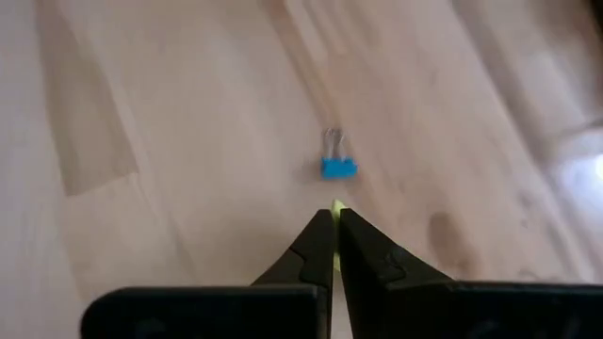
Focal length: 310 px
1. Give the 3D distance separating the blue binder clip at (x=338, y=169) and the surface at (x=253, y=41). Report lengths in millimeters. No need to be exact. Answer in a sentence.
It comes to 75 millimetres.
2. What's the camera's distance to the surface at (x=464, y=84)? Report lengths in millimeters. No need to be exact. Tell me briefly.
Approximately 160 millimetres.
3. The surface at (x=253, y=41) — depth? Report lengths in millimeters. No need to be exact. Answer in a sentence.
That's 149 millimetres.
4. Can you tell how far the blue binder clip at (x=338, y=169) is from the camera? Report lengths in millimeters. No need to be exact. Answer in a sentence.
That's 139 millimetres.
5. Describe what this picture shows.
A black gripper reaches over a light wooden surface where a small blue binder clip with metal handles is lying.
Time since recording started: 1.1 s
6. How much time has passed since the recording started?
1.1 seconds have passed since the recording started.
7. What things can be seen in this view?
A blue binder clip, a wooden surface, a black gripper and a bit of something yellow-green by the gripper.
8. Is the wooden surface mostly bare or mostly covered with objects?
mostly bare
